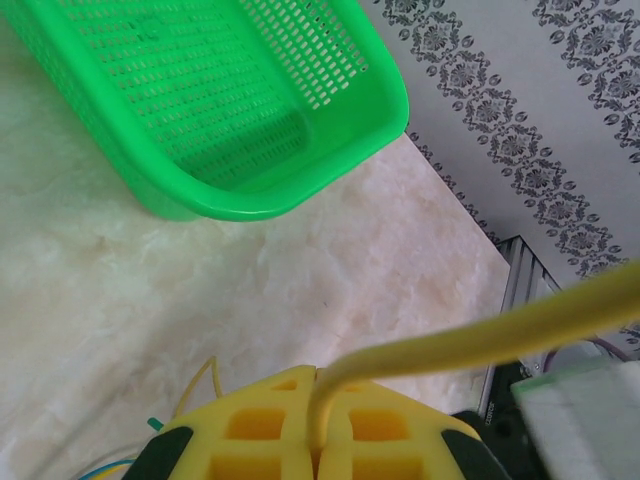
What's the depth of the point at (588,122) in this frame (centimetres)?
47.5
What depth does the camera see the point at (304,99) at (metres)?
0.388
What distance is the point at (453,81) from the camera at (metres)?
0.521
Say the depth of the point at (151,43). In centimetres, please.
31.5
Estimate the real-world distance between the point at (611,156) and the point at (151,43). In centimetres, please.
53.3
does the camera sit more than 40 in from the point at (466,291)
no
